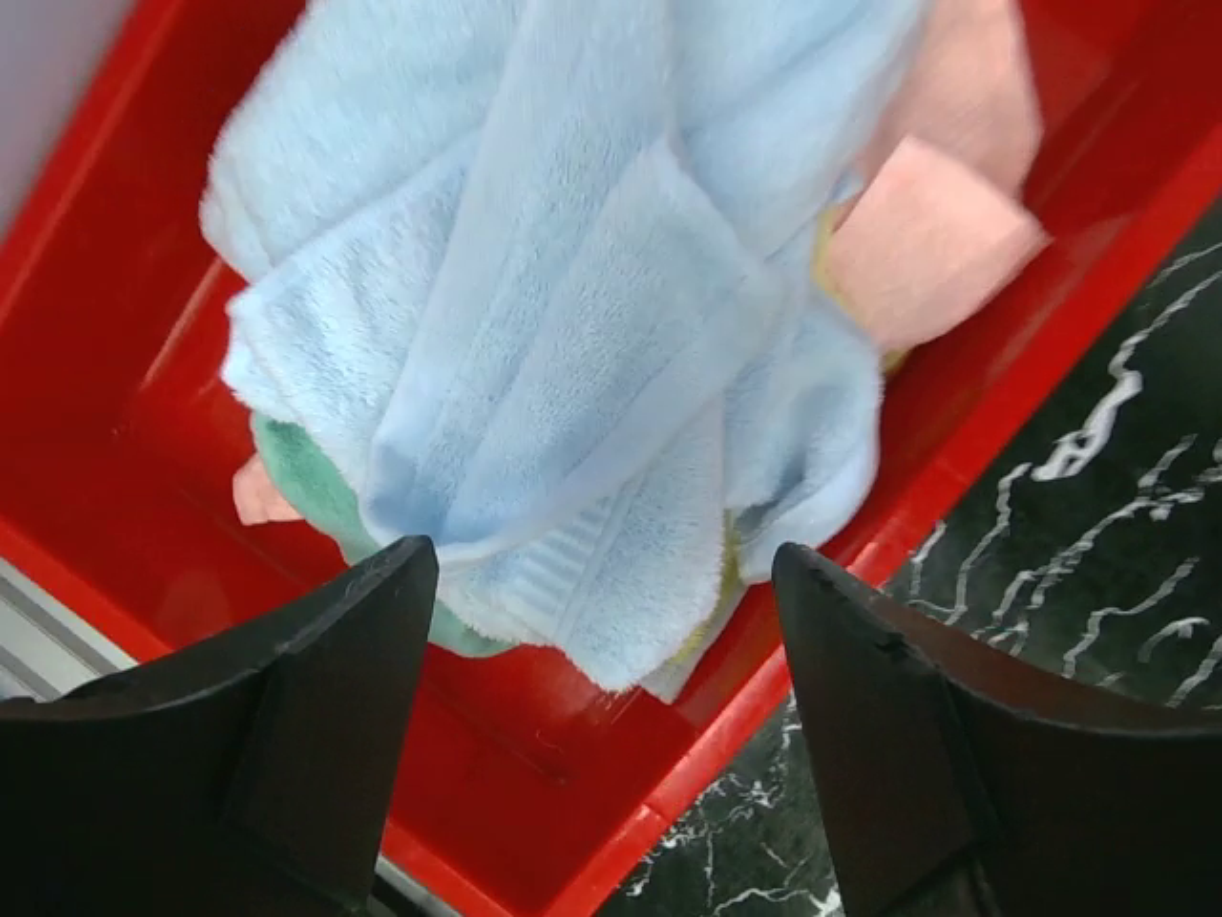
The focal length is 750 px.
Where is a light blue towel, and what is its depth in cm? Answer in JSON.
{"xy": [556, 325], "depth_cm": 18.9}
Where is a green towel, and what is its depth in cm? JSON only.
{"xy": [306, 476], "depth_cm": 26.3}
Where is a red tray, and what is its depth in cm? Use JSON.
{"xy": [115, 440], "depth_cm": 31.8}
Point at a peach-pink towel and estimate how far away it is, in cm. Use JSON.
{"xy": [936, 230], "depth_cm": 23.6}
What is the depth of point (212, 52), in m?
0.243
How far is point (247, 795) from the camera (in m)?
0.074
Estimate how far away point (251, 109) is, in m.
0.208
